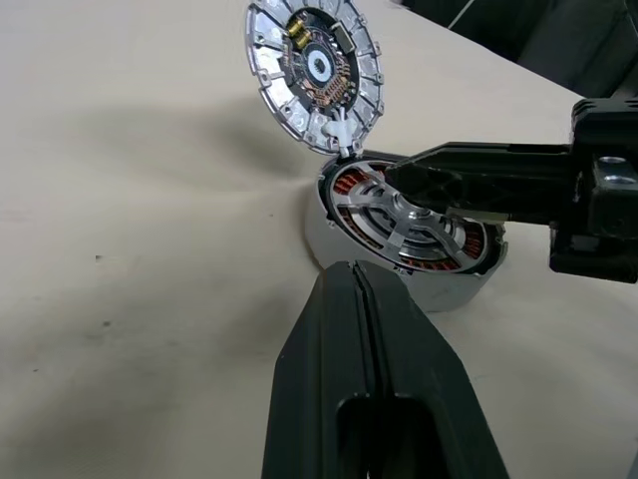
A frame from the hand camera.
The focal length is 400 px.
(1) How far away from the viewer does pixel (282, 267) sit (cm)? Return JSON.
Solution: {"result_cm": 17.2}
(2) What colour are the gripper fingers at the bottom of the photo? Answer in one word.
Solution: Black
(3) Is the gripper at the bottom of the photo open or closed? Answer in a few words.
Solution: It is closed.
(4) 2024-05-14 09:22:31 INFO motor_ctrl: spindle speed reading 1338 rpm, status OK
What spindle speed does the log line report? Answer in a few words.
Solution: 1338 rpm
(5) How much farther from the camera is pixel (275, 237) than pixel (324, 288) (cm)? Return JSON.
Solution: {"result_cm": 10.4}
(6) How far from the camera would you say the motor housing at (403, 239) is (cm)? Return JSON.
Solution: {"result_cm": 17.0}
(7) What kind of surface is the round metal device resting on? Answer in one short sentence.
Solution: It is resting on a plain, pale beige surface with a few dark specks.
